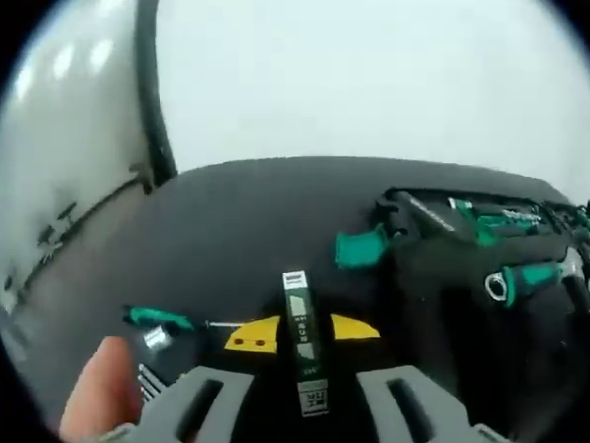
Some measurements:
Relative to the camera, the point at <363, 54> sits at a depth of 29.4 cm.
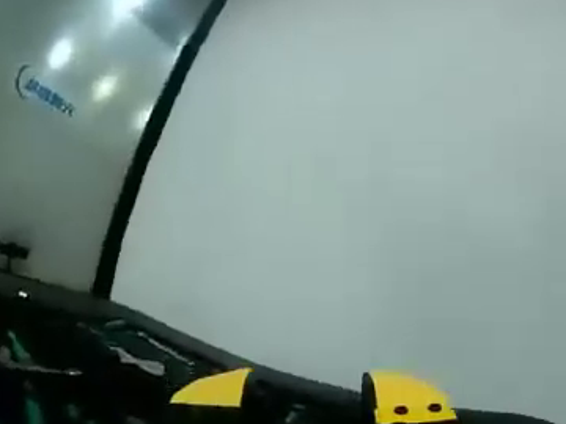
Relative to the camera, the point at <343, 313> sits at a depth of 62.2 cm.
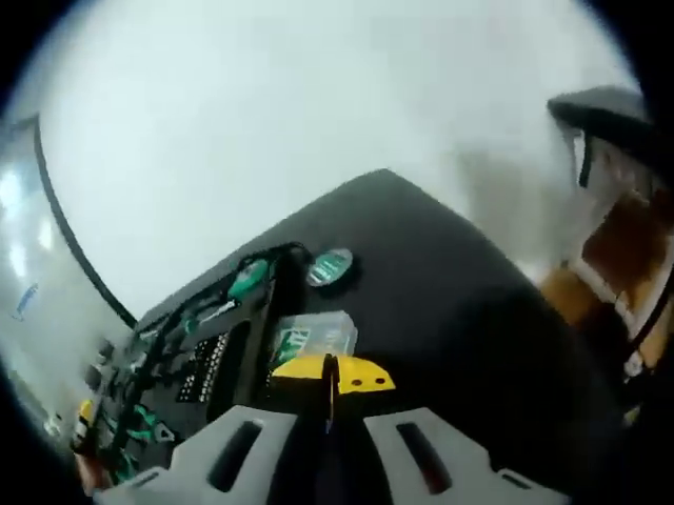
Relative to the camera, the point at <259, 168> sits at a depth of 47.5 cm.
